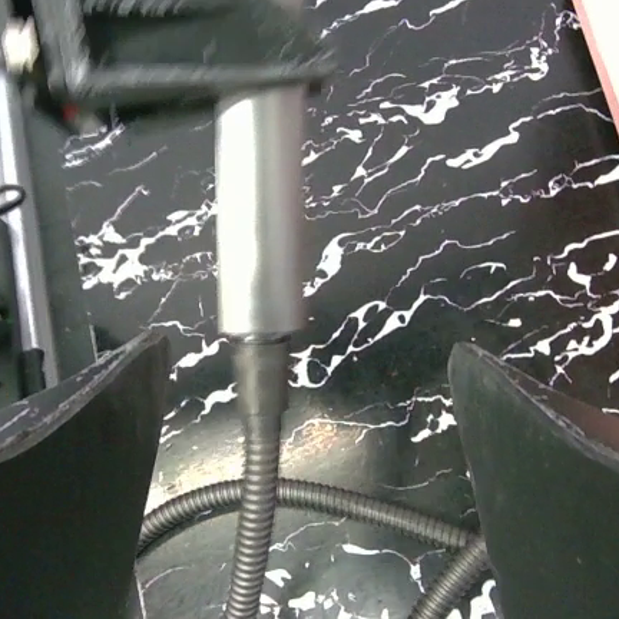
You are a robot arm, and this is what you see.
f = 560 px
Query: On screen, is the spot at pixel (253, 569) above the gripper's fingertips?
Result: No.
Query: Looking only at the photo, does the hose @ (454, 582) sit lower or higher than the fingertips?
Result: Lower.
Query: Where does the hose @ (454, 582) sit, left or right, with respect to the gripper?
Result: Right.
